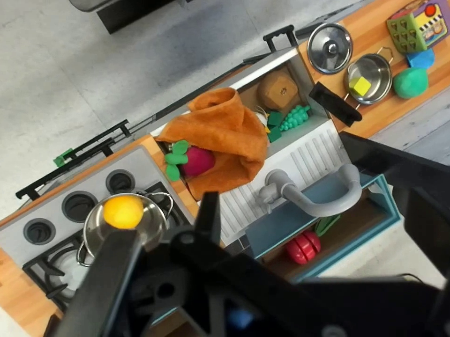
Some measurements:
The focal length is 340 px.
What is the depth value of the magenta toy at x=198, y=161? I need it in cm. 65.9 cm.
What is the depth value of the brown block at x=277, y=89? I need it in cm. 69.4 cm.
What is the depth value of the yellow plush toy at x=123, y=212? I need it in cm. 54.3 cm.
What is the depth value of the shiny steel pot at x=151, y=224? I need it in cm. 56.6 cm.
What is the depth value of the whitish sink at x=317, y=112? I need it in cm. 74.0 cm.
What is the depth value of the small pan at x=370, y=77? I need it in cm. 68.3 cm.
